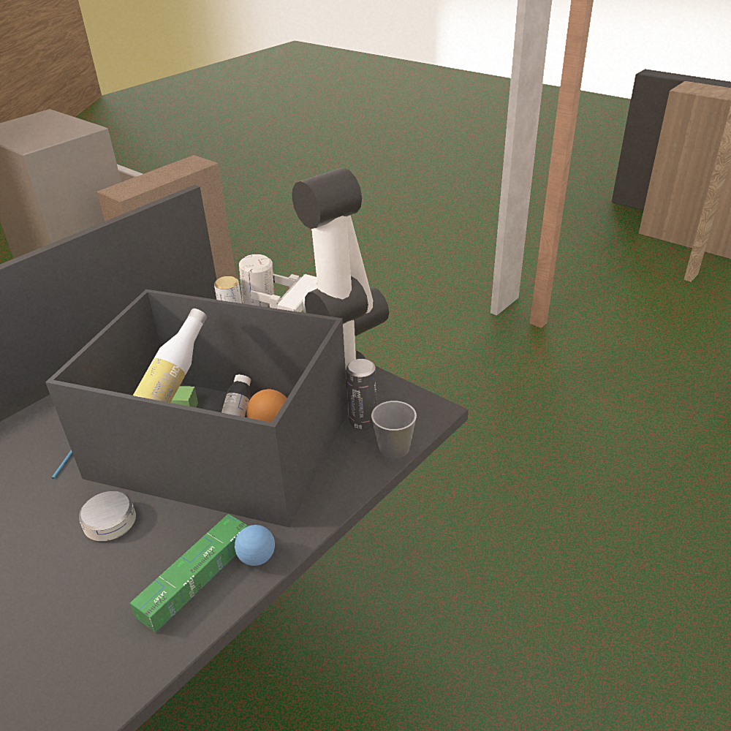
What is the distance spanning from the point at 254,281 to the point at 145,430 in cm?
53.8

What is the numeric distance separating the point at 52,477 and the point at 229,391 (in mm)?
348

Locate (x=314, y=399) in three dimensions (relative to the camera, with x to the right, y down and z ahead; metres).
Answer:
(-0.085, 0.057, 1.187)

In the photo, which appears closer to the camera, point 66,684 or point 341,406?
point 66,684

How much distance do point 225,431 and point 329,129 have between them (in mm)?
4052

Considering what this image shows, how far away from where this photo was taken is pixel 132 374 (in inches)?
53.33

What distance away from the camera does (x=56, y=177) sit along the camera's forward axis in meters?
2.438

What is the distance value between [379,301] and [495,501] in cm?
83.9

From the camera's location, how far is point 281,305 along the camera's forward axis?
1542mm

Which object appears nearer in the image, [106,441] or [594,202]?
[106,441]

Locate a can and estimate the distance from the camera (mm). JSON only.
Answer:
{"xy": [361, 392], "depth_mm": 1294}

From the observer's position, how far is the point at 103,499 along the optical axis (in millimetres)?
1182

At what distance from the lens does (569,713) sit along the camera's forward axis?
157.5 cm

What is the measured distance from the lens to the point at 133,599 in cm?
102.2

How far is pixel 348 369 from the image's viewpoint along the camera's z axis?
4.220 ft

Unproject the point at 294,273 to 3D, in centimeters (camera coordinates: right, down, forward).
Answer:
(-32.1, -41.7, 320.5)

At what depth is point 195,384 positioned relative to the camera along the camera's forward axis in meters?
1.469

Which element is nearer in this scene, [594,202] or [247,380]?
[247,380]
